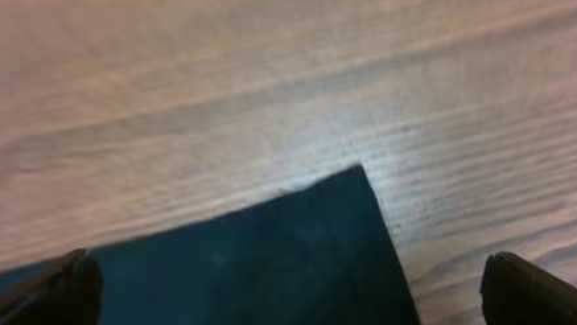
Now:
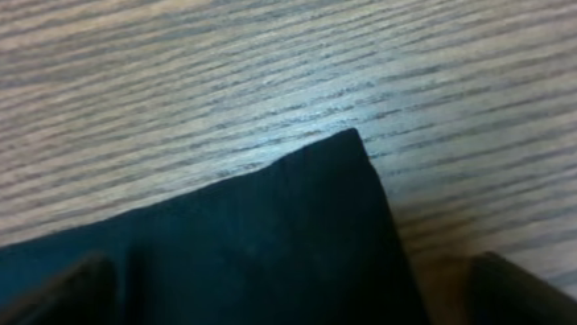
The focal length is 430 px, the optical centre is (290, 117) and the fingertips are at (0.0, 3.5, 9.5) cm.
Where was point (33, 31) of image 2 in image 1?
[160, 103]
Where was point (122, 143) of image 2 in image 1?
[218, 173]
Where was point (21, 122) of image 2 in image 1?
[154, 160]
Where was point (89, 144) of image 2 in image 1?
[197, 173]
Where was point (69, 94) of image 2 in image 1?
[184, 143]
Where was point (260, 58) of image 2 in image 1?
[303, 123]
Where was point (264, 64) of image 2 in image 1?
[306, 126]
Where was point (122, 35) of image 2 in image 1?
[216, 107]
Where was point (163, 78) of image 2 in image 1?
[243, 134]
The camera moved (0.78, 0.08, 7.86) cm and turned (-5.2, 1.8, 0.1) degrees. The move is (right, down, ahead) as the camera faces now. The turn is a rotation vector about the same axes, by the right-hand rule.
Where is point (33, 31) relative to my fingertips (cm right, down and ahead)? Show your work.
Same point in image 1: (160, 103)
Lens distortion: small
Without the rotation = (160, 103) rotated by (5.2, -1.8, -0.1) degrees = (144, 64)
Shift in x = 144 - 33 = 111 px
Pixels from centre = 144 - 290 = -146 px
Depth = (focal length · move right - pixels from centre · move ahead) / shift = (430 · 0.78 - (-146) · 7.86) / 111 = (335.4 - (-1147.56)) / 111 = 1482.96 / 111 = 13.4 cm
Right of the camera = (x - centre x) · depth / focal length = (33 - 290) · 13.4 / 430 = -8.0 cm
Down from the camera = (y - centre y) · depth / focal length = (31 - 117) · 13.4 / 430 = -2.7 cm
Offset = (right, down, depth) - fingertips = (-8.0, -2.7, 13.4) - (0.0, 3.5, 9.5) = (-8.0, -6.2, 3.9) cm
Would closing now pinch that exact spot? no
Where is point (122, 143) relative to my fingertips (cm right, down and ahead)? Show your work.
Same point in image 1: (218, 173)
Lens distortion: small
Without the rotation = (218, 173) rotated by (5.2, -1.8, -0.1) degrees = (205, 134)
Shift in x = 205 - 122 = 83 px
Pixels from centre = 205 - 290 = -85 px
Depth = (focal length · move right - pixels from centre · move ahead) / shift = (430 · 0.78 - (-85) · 7.86) / 83 = (335.4 - (-668.1)) / 83 = 1003.5 / 83 = 12.1 cm
Right of the camera = (x - centre x) · depth / focal length = (122 - 290) · 12.1 / 430 = -4.7 cm
Down from the camera = (y - centre y) · depth / focal length = (143 - 117) · 12.1 / 430 = 0.7 cm
Offset = (right, down, depth) - fingertips = (-4.7, 0.7, 12.1) - (0.0, 3.5, 9.5) = (-4.7, -2.8, 2.6) cm
Would closing now pinch that exact spot? no
